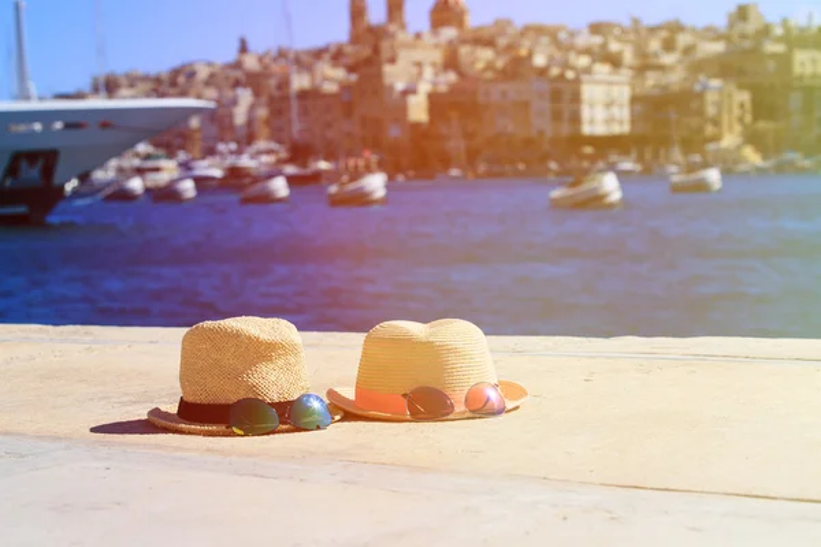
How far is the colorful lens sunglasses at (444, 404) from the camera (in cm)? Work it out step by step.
Endpoints: (406, 404), (504, 397)
Physical size ≈ 31.9 cm
Size in pixels = √((504 - 406)² + (404 - 397)²) = 98 px
Focal length ≈ 1390 px
Distance = focal length · physical size / size in pixels = 1390 · 31.9 / 98 = 452.5 cm
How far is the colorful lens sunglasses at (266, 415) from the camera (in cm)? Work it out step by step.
Endpoints: (229, 418), (329, 410)
Physical size ≈ 31.8 cm
Size in pixels = √((329 - 229)² + (418 - 410)²) = 100 px
Distance = focal length · physical size / size in pixels = 1390 · 31.8 / 100 = 442.0 cm
